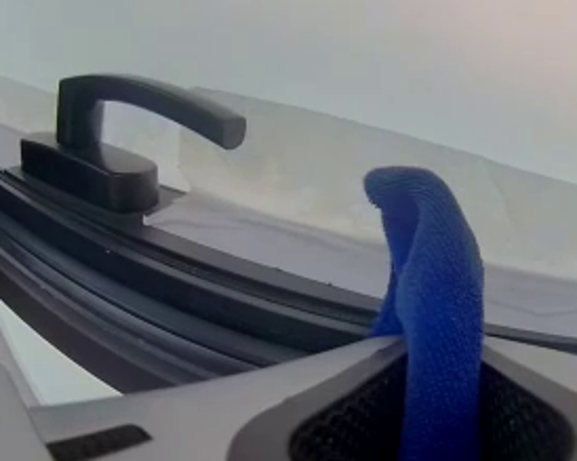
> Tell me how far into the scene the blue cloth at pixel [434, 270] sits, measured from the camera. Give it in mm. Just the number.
84
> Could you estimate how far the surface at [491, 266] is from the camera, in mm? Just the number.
136
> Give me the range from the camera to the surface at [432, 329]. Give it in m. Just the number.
0.080
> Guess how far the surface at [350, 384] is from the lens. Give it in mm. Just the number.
79
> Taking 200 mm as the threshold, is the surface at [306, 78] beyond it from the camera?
No
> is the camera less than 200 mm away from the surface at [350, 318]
Yes
